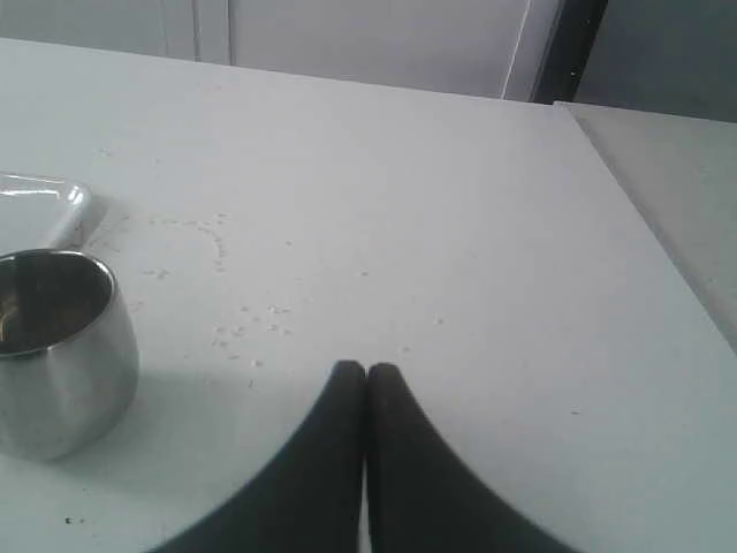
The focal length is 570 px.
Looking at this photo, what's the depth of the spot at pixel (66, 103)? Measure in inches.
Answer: 23.3 in.
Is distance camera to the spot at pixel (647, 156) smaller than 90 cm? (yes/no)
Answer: Yes.
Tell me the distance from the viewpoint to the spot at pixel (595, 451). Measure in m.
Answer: 0.314 m.
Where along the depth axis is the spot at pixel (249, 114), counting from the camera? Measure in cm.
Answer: 61.5 cm.
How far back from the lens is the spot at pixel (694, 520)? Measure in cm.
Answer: 29.0 cm.
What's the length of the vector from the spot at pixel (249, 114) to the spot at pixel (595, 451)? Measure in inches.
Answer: 18.5 in.
